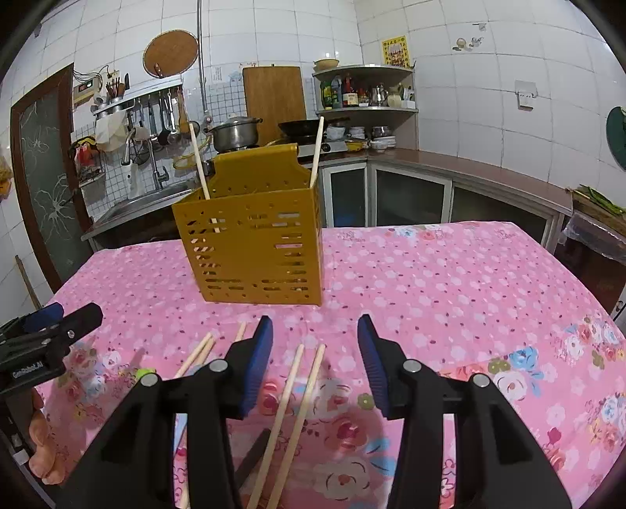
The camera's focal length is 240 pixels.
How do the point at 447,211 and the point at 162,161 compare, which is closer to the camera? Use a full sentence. Comparing the point at 447,211 and the point at 162,161, the smaller distance from the camera belongs to the point at 447,211.
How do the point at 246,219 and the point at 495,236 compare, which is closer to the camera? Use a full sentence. Comparing the point at 246,219 and the point at 495,236, the smaller distance from the camera belongs to the point at 246,219.
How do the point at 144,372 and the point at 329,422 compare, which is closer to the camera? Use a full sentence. Comparing the point at 144,372 and the point at 329,422, the smaller distance from the camera belongs to the point at 329,422.
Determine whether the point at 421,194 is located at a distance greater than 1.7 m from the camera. no
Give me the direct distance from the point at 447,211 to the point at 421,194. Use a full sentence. As the crow flies, the point at 447,211 to the point at 421,194 is 0.167 m.
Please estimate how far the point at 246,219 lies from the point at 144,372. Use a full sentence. The estimated distance from the point at 144,372 to the point at 246,219 is 0.193 m.
